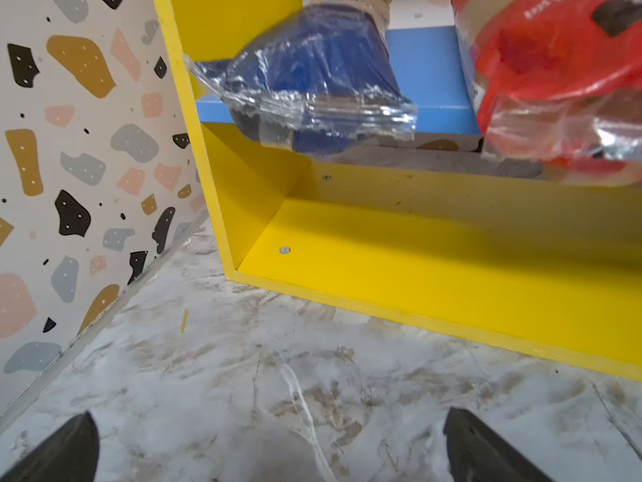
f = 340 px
* **claw alignment to the blue-ended bag at (311, 75):** 1 cm to the right, 8 cm up
* **claw alignment to the red bag at (613, 60):** 9 cm to the right, 9 cm up
* **depth at the tiny yellow scrap at (184, 321):** 27 cm
